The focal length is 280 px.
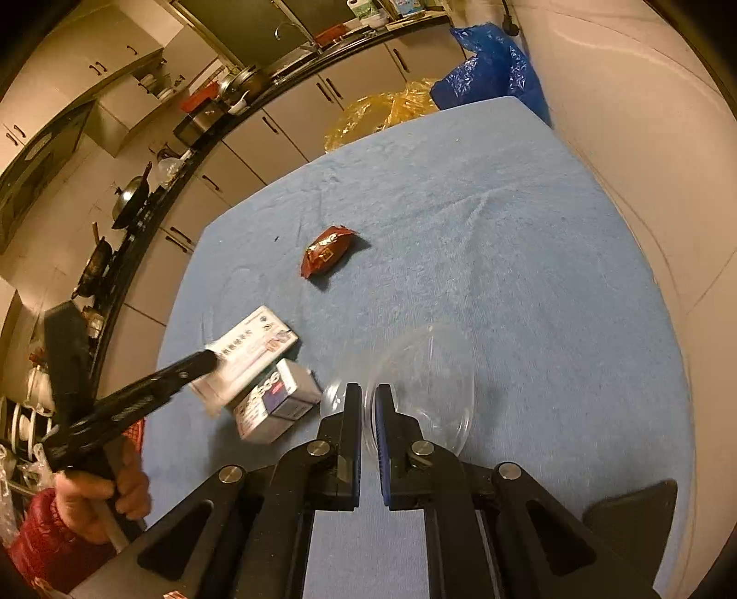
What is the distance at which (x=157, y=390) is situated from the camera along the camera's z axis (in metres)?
0.204

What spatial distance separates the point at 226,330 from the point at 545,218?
393mm

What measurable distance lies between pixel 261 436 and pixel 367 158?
385 mm

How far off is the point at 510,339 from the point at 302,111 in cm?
157.8

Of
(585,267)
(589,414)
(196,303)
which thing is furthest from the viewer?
(196,303)

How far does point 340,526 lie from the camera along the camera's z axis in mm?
180

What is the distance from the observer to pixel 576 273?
178mm

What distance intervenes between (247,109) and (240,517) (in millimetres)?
1840

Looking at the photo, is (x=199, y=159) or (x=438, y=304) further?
(x=199, y=159)

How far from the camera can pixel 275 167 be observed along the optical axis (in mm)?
1542

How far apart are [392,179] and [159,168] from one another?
176.4 cm

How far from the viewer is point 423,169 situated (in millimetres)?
307

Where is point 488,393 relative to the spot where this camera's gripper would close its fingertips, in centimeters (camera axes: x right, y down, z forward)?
(8.7, 1.6, 5.0)

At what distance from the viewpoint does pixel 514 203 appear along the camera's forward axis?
9.04 inches

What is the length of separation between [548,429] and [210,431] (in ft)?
1.128

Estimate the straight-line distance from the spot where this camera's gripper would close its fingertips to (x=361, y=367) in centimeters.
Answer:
10.5

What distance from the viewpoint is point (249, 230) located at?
44.4 cm

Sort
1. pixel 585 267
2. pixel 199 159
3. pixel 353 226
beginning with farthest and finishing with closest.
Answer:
pixel 199 159 > pixel 353 226 > pixel 585 267

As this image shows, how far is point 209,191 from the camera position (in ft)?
4.122

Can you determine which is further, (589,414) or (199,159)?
(199,159)

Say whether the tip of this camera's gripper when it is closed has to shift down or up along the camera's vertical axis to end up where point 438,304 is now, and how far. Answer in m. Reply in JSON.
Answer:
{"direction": "up", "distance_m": 0.047}

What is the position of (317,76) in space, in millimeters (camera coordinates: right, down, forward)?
(-219, -1199, 1017)

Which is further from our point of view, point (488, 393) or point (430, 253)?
point (430, 253)

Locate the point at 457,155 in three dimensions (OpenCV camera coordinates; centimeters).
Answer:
(11.7, -19.8, 29.3)

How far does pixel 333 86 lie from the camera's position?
1.082m

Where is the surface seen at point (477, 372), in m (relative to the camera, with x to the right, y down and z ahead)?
(0.083, 0.039, 0.190)

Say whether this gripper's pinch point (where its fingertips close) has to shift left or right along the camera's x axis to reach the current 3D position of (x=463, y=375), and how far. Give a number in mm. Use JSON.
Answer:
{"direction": "right", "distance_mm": 73}
